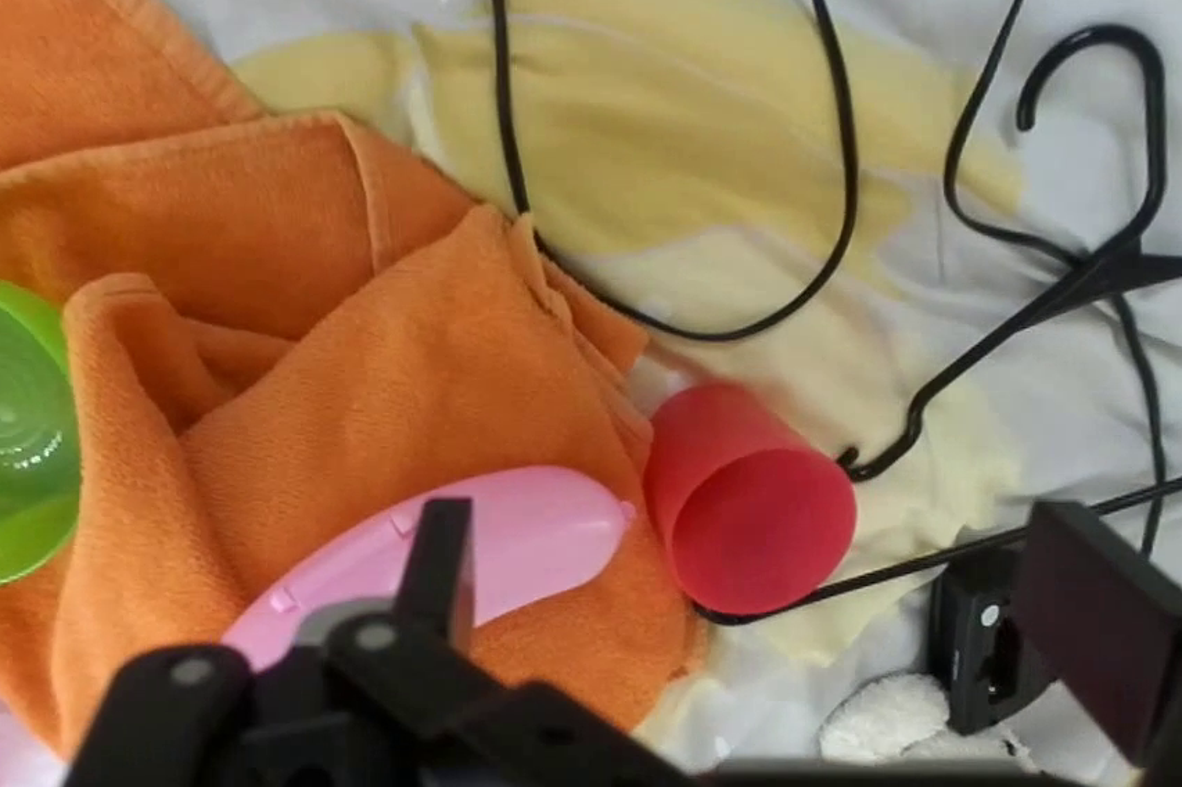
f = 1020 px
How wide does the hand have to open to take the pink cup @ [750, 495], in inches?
3.4
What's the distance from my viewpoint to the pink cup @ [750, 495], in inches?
15.5
